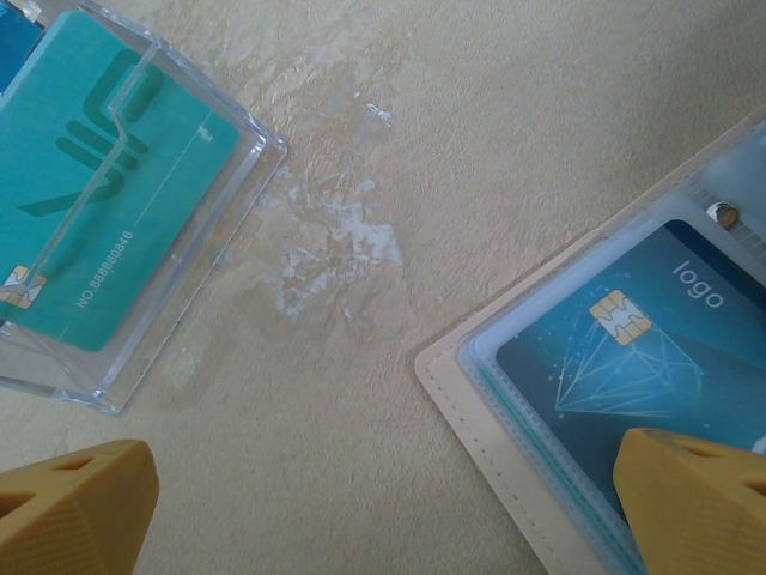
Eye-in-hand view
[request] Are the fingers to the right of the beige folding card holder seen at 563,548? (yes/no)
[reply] No
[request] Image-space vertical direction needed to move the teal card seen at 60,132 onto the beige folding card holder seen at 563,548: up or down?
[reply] down
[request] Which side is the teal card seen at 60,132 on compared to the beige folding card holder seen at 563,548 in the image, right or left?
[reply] left
